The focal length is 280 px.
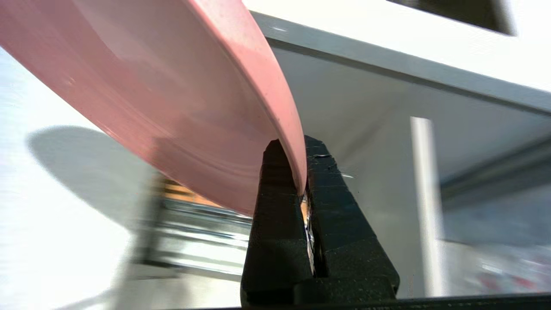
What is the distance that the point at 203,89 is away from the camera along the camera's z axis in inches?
6.78

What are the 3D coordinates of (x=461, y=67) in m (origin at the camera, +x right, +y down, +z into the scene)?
(0.272, -0.128, 0.403)

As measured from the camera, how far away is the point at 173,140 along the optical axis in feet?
0.728

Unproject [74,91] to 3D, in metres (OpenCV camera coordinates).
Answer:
(-0.137, -0.045, 0.194)

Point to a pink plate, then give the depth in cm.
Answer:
(172,99), 19.7 cm

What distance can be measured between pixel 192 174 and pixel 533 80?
51.1cm

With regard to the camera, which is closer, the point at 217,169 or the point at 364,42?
the point at 217,169

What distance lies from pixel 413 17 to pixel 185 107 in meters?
0.407

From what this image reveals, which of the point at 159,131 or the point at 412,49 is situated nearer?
the point at 159,131

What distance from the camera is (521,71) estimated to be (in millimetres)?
422

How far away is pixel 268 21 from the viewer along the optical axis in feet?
1.251

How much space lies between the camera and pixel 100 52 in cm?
18.5

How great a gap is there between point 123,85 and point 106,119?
1.20 inches

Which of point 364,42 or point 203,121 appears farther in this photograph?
point 364,42

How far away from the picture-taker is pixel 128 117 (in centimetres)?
21.4

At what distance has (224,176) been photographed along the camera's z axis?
0.696ft

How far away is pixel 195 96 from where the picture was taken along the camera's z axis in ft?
0.596

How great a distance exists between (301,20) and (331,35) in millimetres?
46
